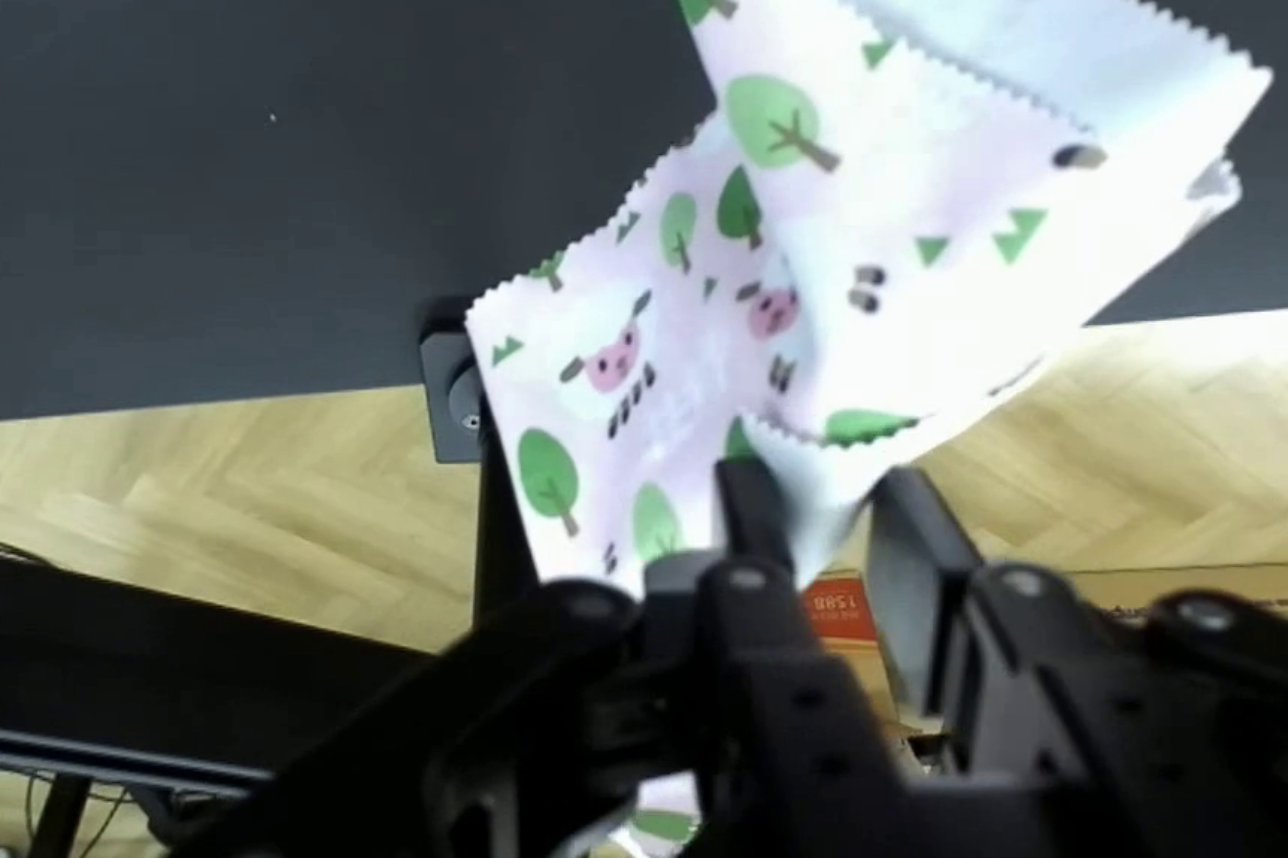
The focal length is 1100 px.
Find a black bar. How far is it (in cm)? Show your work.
Position in the image: (115, 682)
Edge pixels: (81, 773), (119, 586)
Size in pixels = sqrt((119 - 81)^2 + (773 - 586)^2) = 191 px
Physical size ≈ 5.1 cm
Distance from the camera = focal length * physical size / size in pixels = 1100 * 5.1 / 191 = 29.4 cm
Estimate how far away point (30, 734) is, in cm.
29.1
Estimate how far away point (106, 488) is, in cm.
161.3
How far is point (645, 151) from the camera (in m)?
0.391
